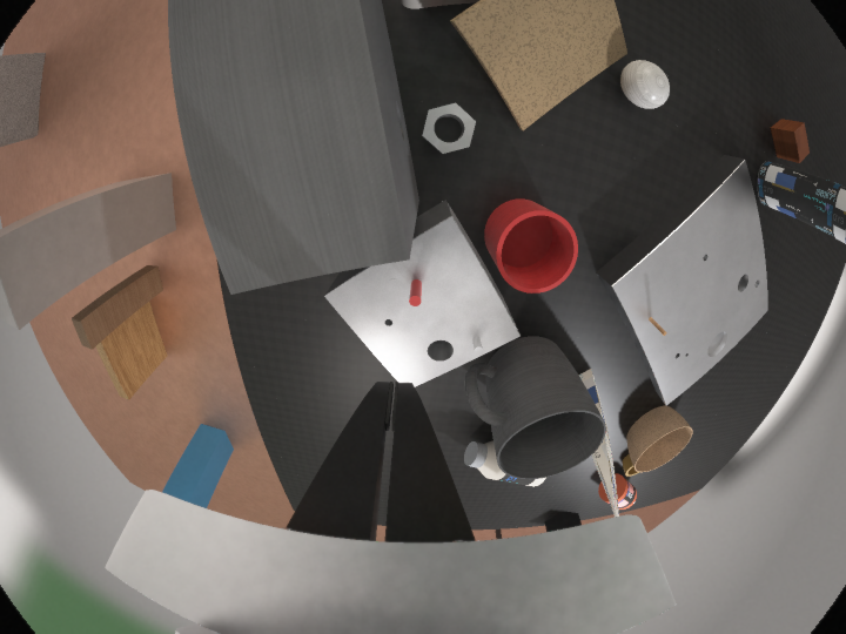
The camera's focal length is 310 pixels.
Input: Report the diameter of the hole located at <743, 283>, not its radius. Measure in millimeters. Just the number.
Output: 22
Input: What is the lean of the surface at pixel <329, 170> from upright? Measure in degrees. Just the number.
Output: 90
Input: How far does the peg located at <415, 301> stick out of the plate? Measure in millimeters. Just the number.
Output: 22
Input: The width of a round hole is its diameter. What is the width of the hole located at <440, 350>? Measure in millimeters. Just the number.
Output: 18
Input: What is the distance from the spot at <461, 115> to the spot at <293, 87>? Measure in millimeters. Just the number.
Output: 134
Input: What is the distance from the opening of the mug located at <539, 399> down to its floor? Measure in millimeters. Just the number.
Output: 93
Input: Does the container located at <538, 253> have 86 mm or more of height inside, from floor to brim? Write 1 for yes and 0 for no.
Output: 0
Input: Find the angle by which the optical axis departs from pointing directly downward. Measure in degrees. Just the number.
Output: 30
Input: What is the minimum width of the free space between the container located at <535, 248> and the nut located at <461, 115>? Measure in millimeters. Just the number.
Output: 50
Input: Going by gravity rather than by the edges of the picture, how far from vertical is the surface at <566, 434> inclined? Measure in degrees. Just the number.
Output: 1
